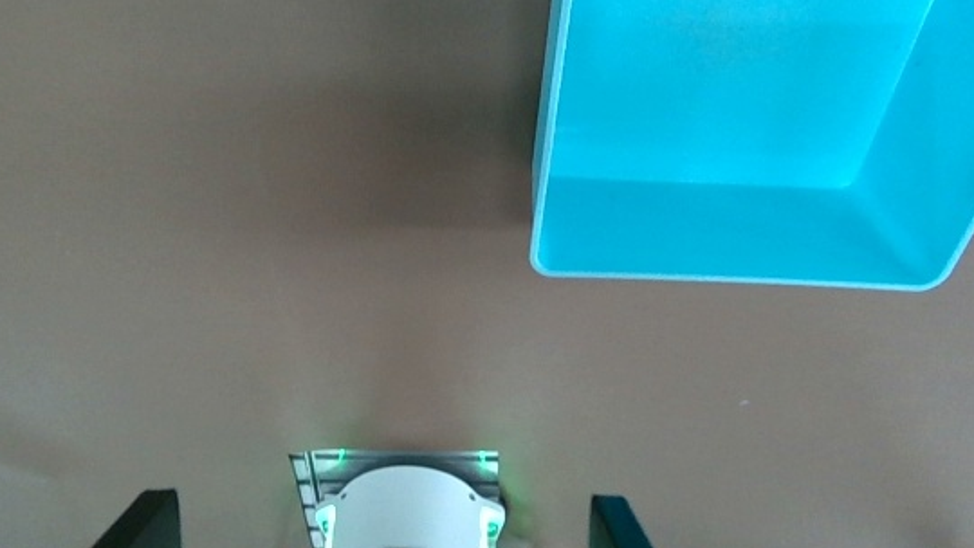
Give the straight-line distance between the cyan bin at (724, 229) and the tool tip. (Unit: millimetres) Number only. 339
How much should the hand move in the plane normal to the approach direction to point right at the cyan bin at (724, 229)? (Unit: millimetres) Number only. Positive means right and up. [192, 46]
